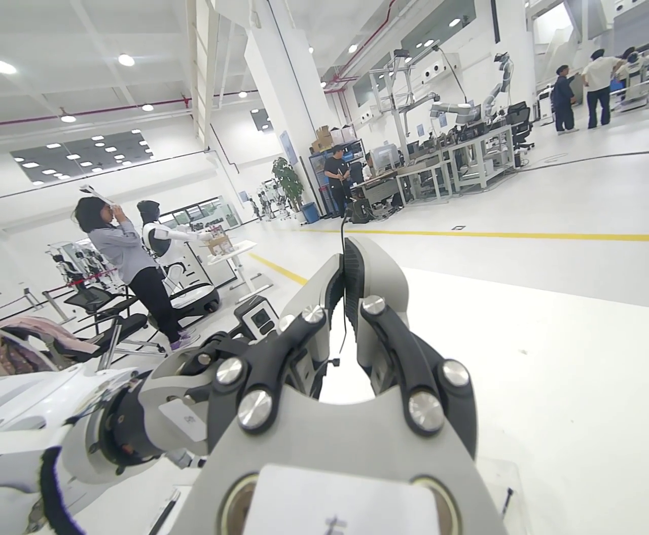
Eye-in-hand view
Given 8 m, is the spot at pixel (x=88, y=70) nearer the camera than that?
Yes
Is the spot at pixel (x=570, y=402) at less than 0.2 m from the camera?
No
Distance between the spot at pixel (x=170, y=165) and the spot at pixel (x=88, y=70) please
2.08 m
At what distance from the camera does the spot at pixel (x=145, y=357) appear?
2.25 m
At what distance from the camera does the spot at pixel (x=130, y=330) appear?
1.81 m
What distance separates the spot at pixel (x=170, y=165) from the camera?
5.97 m
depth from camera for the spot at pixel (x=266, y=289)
2.85 m
